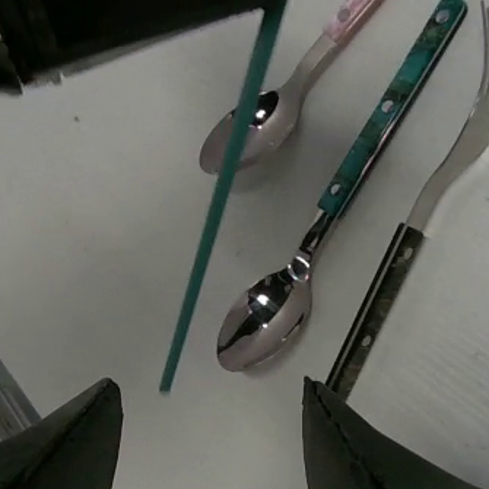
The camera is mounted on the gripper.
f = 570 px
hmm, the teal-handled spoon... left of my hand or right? right
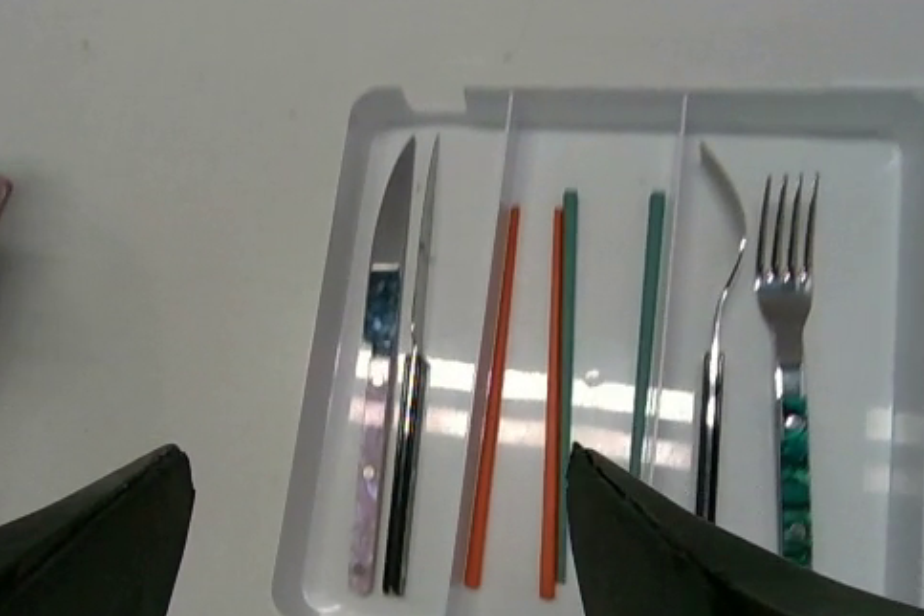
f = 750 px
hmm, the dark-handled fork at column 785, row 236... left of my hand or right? right
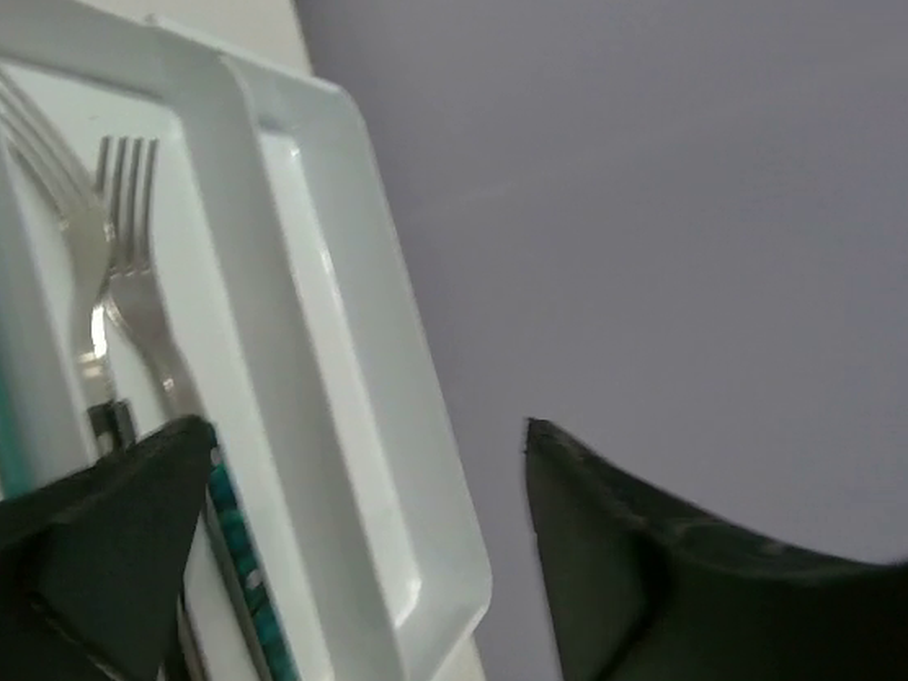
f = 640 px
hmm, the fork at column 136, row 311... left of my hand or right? left
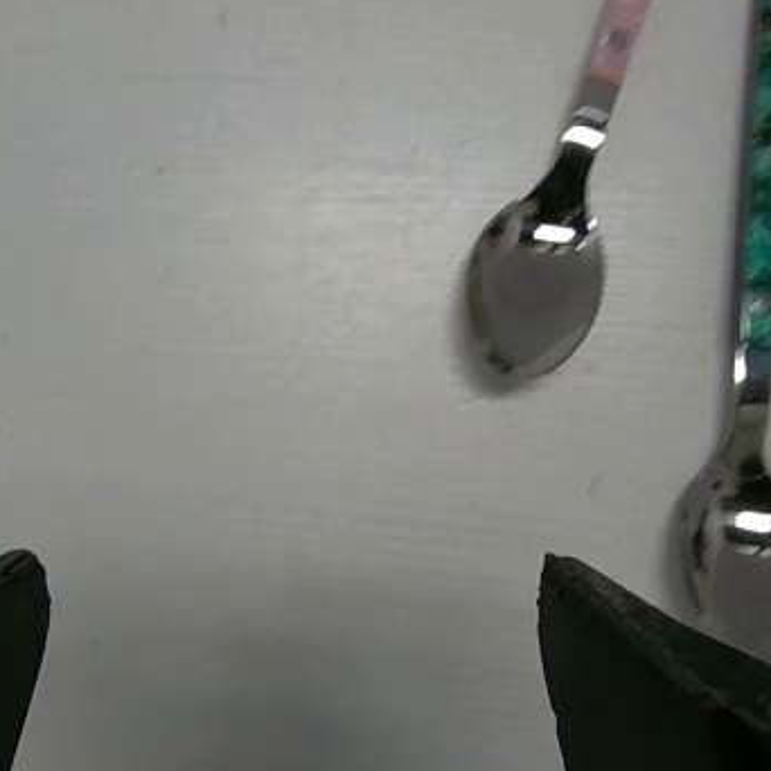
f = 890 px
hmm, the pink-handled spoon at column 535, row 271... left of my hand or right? right
